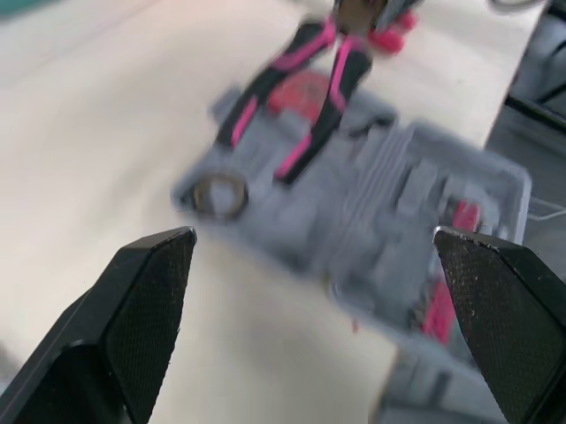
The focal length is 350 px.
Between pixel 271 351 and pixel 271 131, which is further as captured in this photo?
pixel 271 131

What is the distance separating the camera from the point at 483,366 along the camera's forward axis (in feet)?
0.255

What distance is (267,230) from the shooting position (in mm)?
256

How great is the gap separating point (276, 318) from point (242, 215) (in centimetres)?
7.8

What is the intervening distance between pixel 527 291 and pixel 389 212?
216mm

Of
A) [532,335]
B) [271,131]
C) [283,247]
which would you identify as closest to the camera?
[532,335]

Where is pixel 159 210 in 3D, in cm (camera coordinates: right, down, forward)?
(-9.1, 0.0, 25.8)

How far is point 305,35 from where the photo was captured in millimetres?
206

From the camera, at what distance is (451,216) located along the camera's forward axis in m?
0.286

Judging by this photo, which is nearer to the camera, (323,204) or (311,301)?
(311,301)

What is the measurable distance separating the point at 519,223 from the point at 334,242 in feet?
0.536

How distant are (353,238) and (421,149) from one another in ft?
0.423

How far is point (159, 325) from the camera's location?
0.074 metres

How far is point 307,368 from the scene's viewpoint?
21.5cm

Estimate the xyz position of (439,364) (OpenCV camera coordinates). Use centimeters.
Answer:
(9.7, 9.5, 21.0)

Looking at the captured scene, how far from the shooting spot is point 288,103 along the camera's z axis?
0.312 meters

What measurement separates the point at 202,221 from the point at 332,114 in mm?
114

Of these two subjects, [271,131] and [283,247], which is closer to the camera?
[283,247]

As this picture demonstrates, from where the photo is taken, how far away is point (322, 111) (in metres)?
0.200

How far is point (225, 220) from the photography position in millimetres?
252

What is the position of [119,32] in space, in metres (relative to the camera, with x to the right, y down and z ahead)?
(-0.171, -0.187, 0.361)

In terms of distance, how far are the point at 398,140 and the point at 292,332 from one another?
190 mm

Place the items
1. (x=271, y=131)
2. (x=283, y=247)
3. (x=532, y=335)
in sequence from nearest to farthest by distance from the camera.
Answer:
(x=532, y=335) → (x=283, y=247) → (x=271, y=131)
